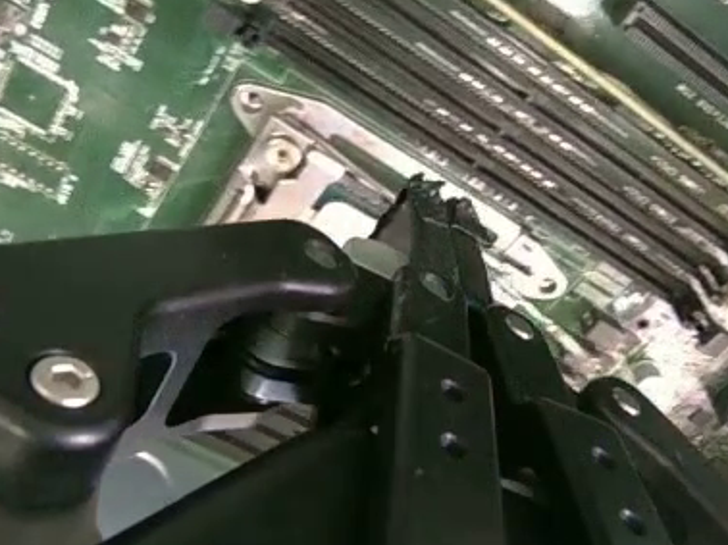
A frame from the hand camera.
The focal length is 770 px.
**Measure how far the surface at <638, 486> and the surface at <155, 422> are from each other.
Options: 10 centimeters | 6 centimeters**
6 centimeters

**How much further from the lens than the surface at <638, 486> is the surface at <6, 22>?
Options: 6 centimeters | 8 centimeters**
8 centimeters

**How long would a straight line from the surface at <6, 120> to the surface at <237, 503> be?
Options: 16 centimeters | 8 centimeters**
16 centimeters

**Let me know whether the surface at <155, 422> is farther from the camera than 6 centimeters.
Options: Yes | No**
Yes

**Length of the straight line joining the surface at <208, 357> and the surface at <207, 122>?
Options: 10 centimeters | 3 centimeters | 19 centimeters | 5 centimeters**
10 centimeters

